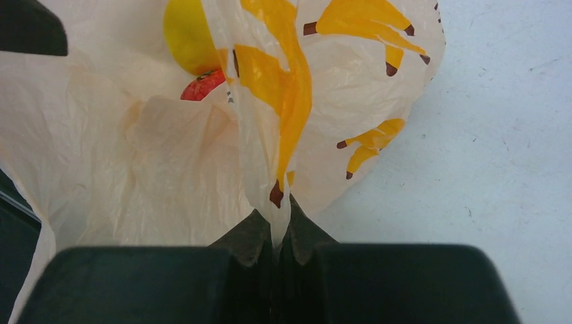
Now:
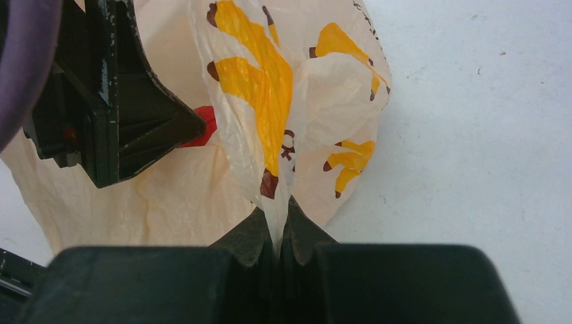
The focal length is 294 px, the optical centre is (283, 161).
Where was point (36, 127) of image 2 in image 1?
moved
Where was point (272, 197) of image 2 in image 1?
moved
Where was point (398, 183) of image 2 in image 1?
[491, 197]
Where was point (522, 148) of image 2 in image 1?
out of view
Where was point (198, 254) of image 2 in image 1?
on the gripper
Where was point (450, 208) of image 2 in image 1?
[549, 237]
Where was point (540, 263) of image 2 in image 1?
out of view
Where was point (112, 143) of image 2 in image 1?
moved
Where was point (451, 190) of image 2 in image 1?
[555, 216]
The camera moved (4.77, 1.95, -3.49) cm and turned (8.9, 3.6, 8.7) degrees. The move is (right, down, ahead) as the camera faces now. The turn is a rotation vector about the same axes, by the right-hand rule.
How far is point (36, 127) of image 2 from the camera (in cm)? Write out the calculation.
Same point in image 1: it moved, so can't triangulate
Depth by eye ~ 14.0 cm
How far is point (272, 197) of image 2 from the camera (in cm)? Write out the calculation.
Same point in image 1: it moved, so can't triangulate
Depth by eye ~ 10.3 cm
